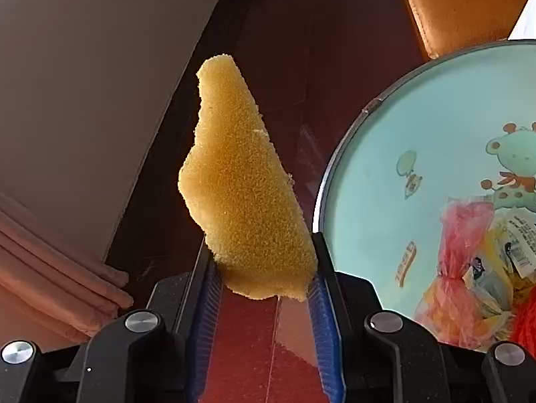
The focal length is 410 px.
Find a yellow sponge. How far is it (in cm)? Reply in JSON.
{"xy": [236, 191], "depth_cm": 11.1}
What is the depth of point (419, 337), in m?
0.070
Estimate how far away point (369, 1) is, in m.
1.591
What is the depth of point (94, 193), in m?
1.095
